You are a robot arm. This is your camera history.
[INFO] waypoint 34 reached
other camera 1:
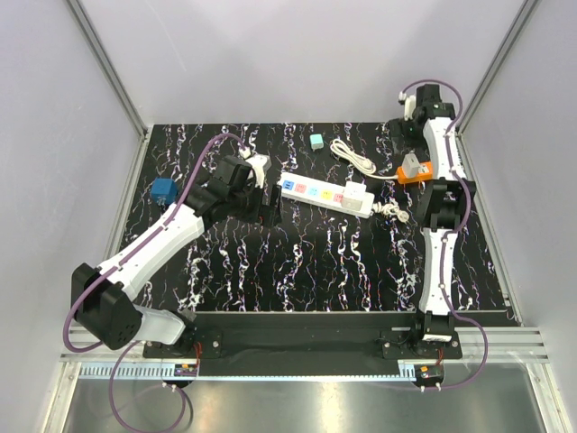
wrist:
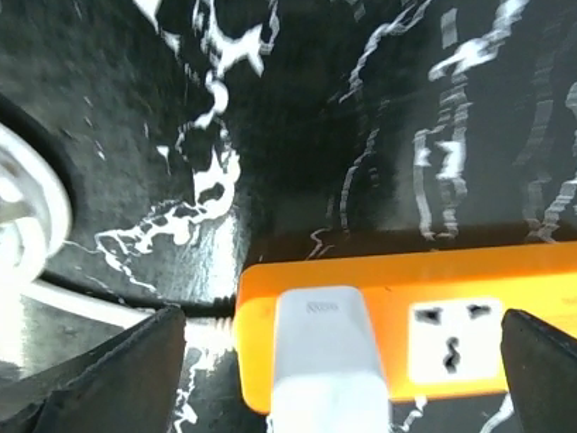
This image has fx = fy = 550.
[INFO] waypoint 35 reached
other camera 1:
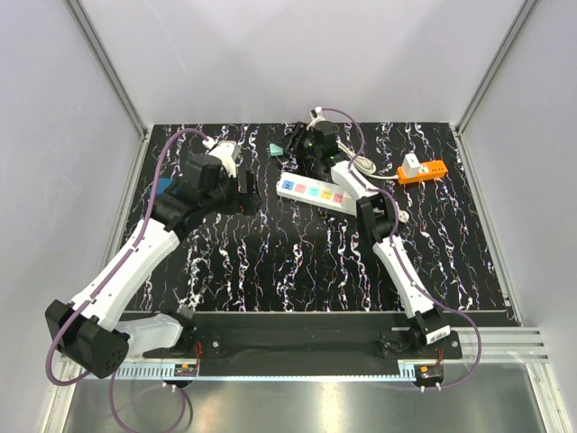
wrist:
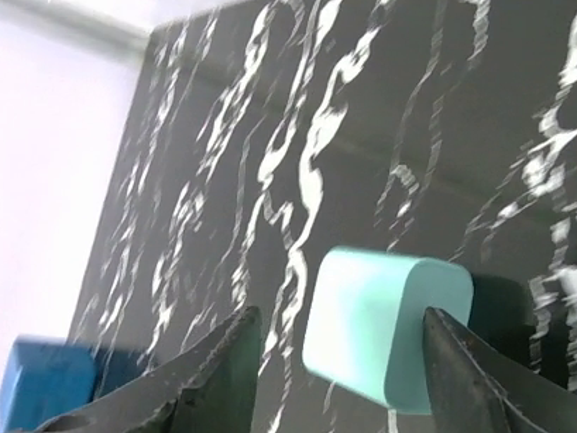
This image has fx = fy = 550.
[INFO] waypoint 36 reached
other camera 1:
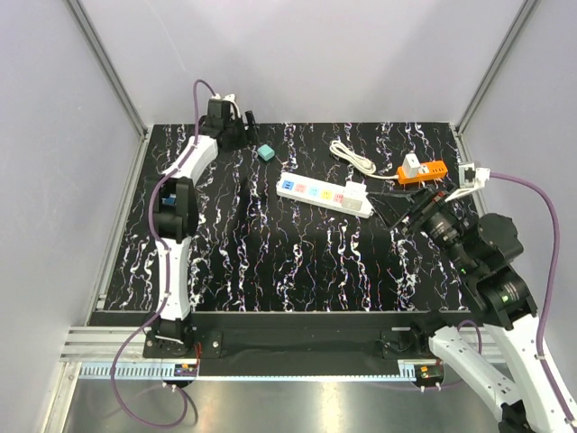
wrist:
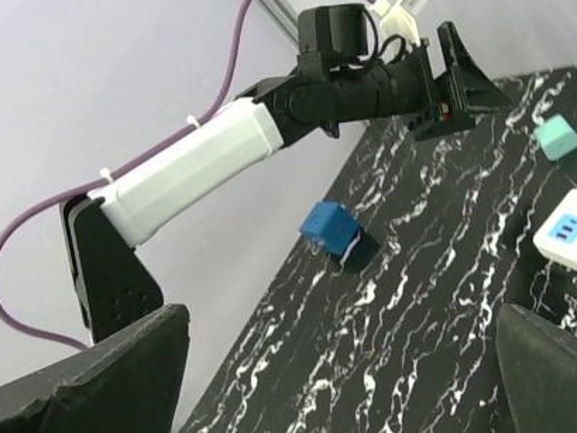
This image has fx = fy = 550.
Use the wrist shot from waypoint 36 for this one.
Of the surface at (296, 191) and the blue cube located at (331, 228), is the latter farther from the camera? no
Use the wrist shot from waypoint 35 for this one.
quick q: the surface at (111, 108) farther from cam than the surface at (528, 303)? yes
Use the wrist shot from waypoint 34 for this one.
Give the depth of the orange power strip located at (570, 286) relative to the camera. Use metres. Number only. 0.196
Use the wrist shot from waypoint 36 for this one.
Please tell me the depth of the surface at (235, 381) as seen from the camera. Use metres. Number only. 0.848
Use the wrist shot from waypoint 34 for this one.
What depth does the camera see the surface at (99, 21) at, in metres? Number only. 0.197
